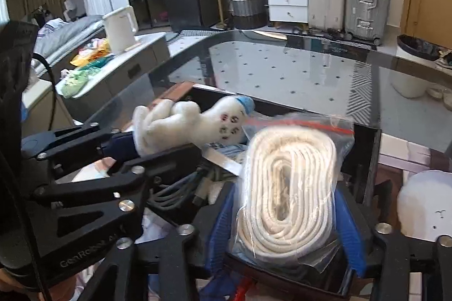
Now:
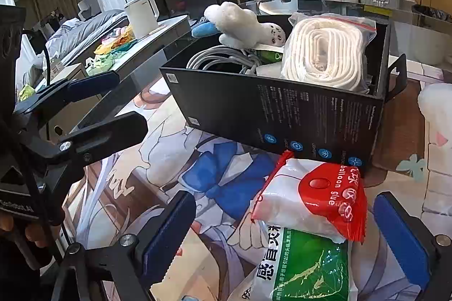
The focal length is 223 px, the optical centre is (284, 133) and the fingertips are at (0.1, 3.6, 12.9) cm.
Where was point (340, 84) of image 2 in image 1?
[303, 248]
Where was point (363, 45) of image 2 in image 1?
[336, 166]
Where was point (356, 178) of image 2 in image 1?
out of view
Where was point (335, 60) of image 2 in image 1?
[298, 205]
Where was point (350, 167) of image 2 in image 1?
out of view
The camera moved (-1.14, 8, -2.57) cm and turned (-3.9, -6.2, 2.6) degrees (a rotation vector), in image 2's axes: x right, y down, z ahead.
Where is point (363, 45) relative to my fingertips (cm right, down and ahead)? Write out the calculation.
In image 1: (336, 166)
Lens distortion: too large to triangulate
Depth by eye ≈ 15.0 cm
Right of the camera ≈ 5.8 cm
Down from the camera ≈ -6.6 cm
From the fingertips = (right, down, depth) − fingertips = (5.8, -6.6, 15.0) − (0.1, 3.6, 12.9) = (5.7, -10.2, 2.1) cm
Would the fingertips close on that exact spot? no
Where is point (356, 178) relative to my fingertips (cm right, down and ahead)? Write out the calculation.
In image 1: out of view, so can't triangulate
Depth by eye ≈ 12.3 cm
Right of the camera ≈ 4.2 cm
Down from the camera ≈ 2.7 cm
From the fingertips = (right, down, depth) − fingertips = (4.2, 2.7, 12.3) − (0.1, 3.6, 12.9) = (4.1, -0.9, -0.6) cm
Would the fingertips close on that exact spot? maybe
